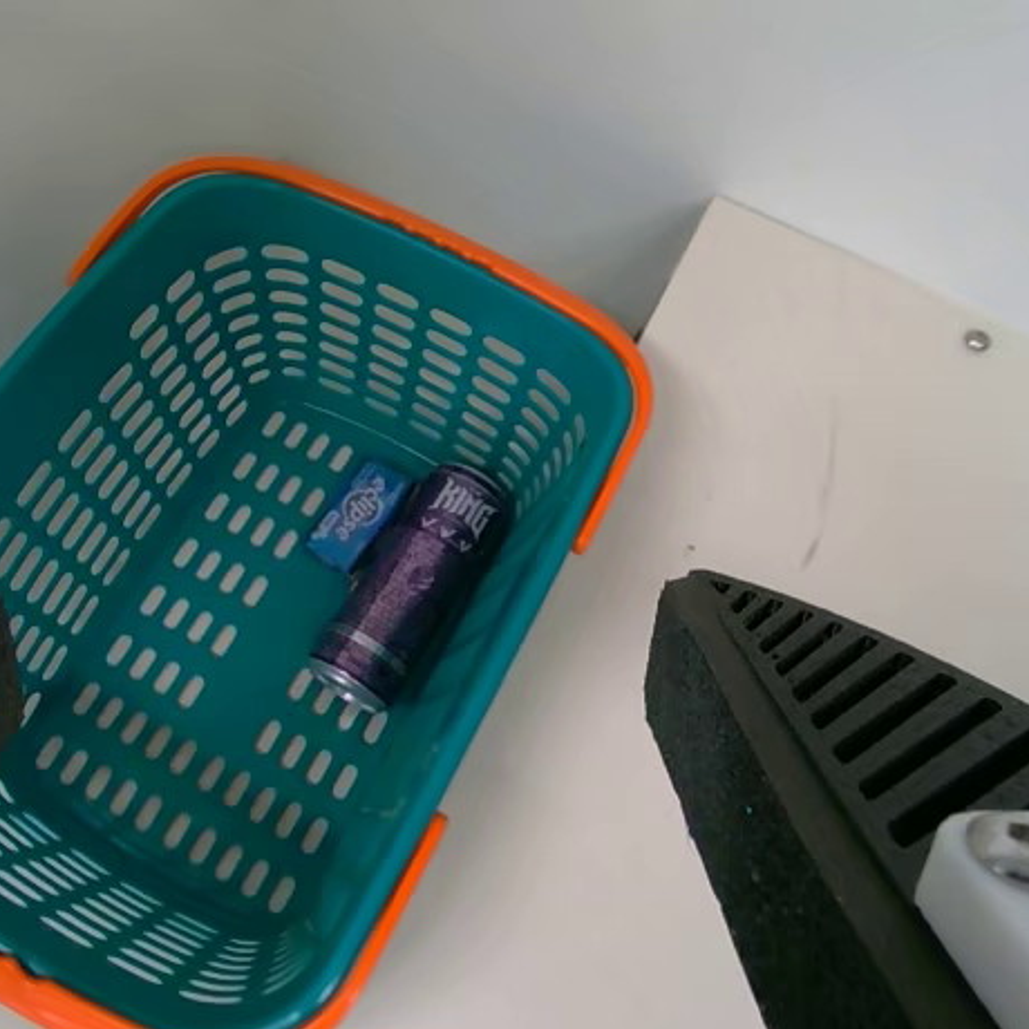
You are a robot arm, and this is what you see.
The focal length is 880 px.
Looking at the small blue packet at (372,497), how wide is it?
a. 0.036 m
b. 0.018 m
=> a
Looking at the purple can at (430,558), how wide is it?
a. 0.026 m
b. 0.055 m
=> b
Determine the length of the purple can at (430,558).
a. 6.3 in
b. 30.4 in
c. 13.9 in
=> a
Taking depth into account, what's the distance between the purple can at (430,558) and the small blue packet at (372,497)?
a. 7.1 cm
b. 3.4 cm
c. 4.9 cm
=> a
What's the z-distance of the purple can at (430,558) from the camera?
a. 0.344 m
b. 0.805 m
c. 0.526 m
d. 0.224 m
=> c
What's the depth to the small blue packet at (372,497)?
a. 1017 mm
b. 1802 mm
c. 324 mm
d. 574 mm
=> d
